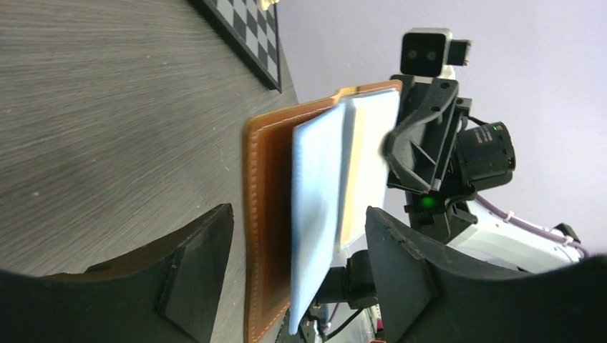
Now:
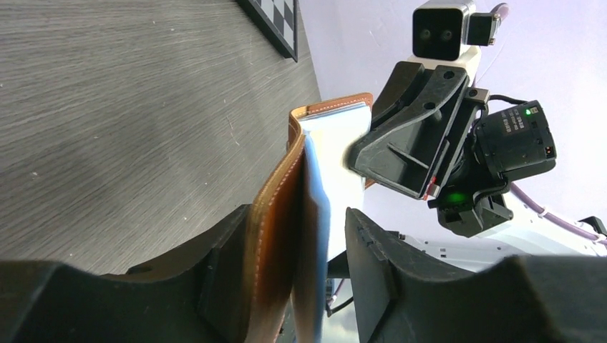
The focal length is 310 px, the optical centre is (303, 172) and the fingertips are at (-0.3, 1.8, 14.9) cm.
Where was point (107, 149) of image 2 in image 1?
[103, 172]
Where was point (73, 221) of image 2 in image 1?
[69, 241]
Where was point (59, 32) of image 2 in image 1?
[62, 65]
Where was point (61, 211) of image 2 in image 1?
[58, 231]
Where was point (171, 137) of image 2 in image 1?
[164, 162]
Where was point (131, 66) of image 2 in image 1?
[127, 95]
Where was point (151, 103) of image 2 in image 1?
[145, 130]
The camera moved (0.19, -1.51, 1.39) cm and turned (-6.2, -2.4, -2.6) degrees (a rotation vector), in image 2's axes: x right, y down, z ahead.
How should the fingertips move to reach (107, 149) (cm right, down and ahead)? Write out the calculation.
Match in image 1: (103, 172)
Lens distortion: small
With the camera's turn undone = (103, 172) rotated by (6.2, 2.4, 2.6) degrees = (120, 130)
Shift in y = 130 − 149 = -19 px
Pixels from centre = 130 − 172 = -42 px
Depth = (focal length × move down − pixels from centre × move ahead) / shift = (310 × (-1.51) − (-42) × 1.39) / (-19) = (-468.1 − (-58.38)) / (-19) = -409.72 / (-19) = 21.6 cm
Right of the camera = (x − centre x) × depth / focal length = (107 − 303) × 21.6 / 310 = -13.7 cm
Down from the camera = (y − centre y) × depth / focal length = (149 − 172) × 21.6 / 310 = -1.6 cm
From the fingertips = (right, down, depth) − fingertips = (-13.7, -1.6, 21.6) − (-0.3, 1.8, 14.9) = (-13.4, -3.4, 6.7) cm
Is that point where the fingertips would close? no
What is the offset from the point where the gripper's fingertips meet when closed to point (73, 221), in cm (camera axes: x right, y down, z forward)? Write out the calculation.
Match in image 1: (69, 241)
Lens distortion: small
With the camera's turn undone = (69, 241) rotated by (6.2, 2.4, 2.6) degrees = (90, 195)
Shift in y = 195 − 221 = -26 px
Pixels from centre = 195 − 172 = 23 px
Depth = (focal length × move down − pixels from centre × move ahead) / shift = (310 × (-1.51) − 23 × 1.39) / (-26) = (-468.1 − 31.97) / (-26) = -500.07 / (-26) = 19.2 cm
Right of the camera ≈ -14.5 cm
Down from the camera ≈ 3.1 cm
From the fingertips = (right, down, depth) − fingertips = (-14.5, 3.1, 19.2) − (-0.3, 1.8, 14.9) = (-14.2, 1.3, 4.3) cm
Is that point where the fingertips would close? no
